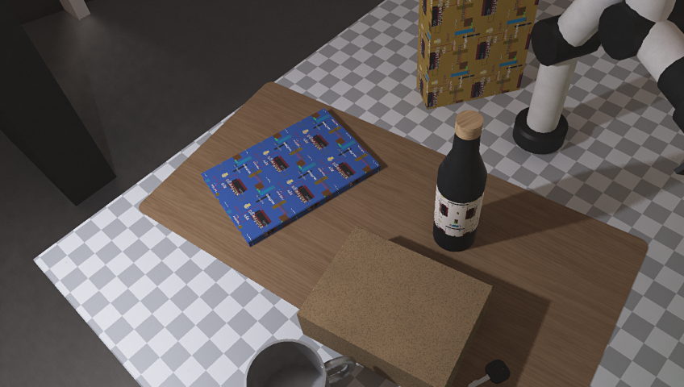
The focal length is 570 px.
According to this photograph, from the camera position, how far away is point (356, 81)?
1029mm

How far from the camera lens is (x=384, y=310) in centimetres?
68.8

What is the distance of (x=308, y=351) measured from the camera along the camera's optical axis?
0.664 metres

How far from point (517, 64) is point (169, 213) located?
1.978 ft

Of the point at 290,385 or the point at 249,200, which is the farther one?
the point at 249,200

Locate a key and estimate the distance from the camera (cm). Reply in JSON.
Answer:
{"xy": [494, 373], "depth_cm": 68.9}

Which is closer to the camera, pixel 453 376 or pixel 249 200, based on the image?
pixel 453 376

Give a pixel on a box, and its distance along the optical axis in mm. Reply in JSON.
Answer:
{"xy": [395, 311], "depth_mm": 686}

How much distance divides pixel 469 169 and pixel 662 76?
21.9cm

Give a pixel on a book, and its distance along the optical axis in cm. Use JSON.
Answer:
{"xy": [289, 175], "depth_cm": 88.9}

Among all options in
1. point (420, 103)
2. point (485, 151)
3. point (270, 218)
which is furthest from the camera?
point (420, 103)

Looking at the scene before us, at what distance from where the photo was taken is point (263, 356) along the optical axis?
663 mm

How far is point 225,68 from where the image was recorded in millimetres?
2512

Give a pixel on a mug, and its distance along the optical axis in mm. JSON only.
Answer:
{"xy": [294, 366], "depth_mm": 714}

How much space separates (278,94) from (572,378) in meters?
0.651

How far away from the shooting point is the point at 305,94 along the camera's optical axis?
1018mm

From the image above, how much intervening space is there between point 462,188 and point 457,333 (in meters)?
0.170

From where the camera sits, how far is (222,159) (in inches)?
36.98

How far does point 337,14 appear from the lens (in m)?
2.682

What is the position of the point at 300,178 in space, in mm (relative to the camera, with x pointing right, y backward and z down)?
(-64, -883, -23)

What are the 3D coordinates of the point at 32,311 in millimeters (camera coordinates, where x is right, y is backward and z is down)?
(-1002, -1855, 383)
